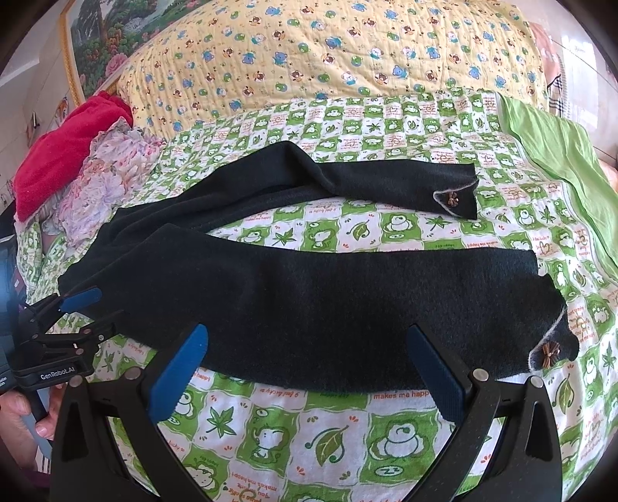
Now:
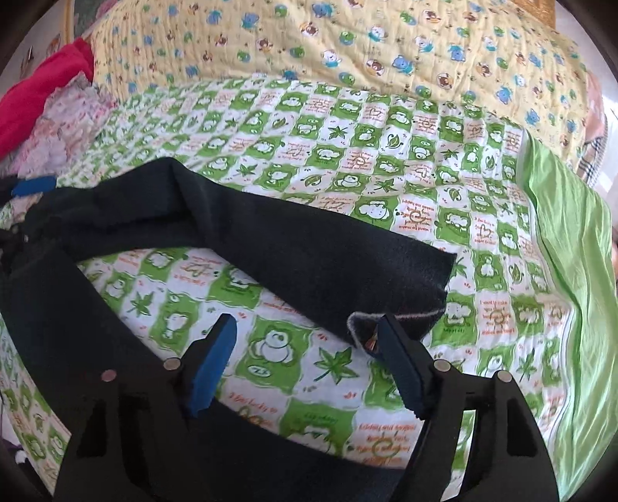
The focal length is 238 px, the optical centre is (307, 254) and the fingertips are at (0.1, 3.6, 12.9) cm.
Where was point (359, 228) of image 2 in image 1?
[417, 162]
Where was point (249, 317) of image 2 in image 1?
[376, 215]
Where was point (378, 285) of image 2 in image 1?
[440, 181]
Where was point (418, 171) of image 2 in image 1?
[435, 138]
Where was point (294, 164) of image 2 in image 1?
[354, 150]
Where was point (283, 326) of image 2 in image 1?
[399, 213]
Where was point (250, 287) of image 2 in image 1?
[367, 205]
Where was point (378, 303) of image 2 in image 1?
[444, 187]
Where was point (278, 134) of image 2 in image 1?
[333, 135]
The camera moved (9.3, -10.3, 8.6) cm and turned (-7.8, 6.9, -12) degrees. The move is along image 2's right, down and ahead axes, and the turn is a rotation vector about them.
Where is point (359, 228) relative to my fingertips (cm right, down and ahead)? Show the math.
Match in image 1: (417, 162)
Lens distortion: too large to triangulate
Depth ≈ 17.4 cm
Right of the camera = (x - centre x) · depth / focal length = (359 - 307) · 17.4 / 238 = 3.8 cm
Down from the camera = (y - centre y) · depth / focal length = (228 - 254) · 17.4 / 238 = -1.9 cm
From the fingertips = (right, down, depth) - fingertips = (3.8, -1.9, 17.4) - (0.1, 3.6, 12.9) = (3.7, -5.5, 4.5) cm
If I closed now, would that point be between the fingertips? no
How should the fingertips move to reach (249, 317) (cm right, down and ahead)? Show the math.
Match in image 1: (376, 215)
Lens distortion: small
Without the rotation = (376, 215) rotated by (7.8, -6.9, 12) degrees = (357, 195)
Parallax in y = 195 - 317 = -122 px
Pixels from centre = 195 - 254 = -59 px
Depth = (focal length · move down - pixels from centre · move ahead) / parallax = (238 · (-10.3) - (-59) · 8.6) / (-122) = (-2451.4 - (-507.4)) / (-122) = -1944 / (-122) = 15.9 cm
Right of the camera ≈ -4.0 cm
Down from the camera ≈ 4.4 cm
From the fingertips = (right, down, depth) - fingertips = (-4.0, 4.4, 15.9) - (0.1, 3.6, 12.9) = (-4.1, 0.8, 3.0) cm
If I closed now, would that point be between the fingertips? no
